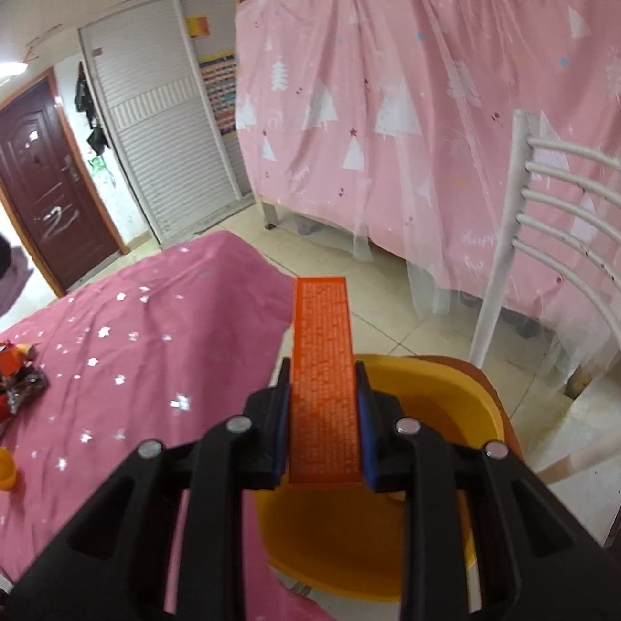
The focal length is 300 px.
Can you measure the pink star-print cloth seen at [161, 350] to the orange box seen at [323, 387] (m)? ~0.152 meters
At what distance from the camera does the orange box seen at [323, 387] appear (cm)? ~10.0 centimeters
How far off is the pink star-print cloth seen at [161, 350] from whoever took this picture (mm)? ~194 millimeters
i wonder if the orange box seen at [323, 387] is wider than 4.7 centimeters No
